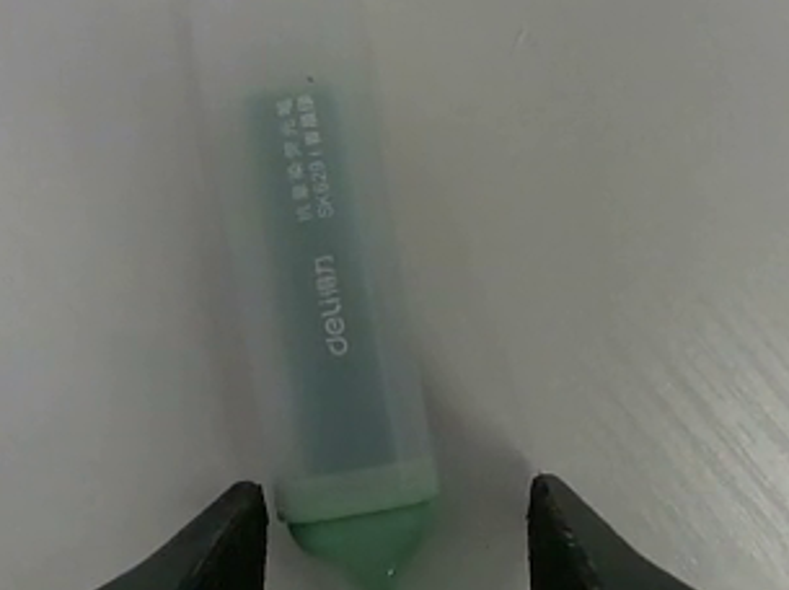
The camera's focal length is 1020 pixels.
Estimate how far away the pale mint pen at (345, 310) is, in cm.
14.8
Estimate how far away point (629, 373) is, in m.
0.147
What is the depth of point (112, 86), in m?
0.148
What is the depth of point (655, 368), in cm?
14.7
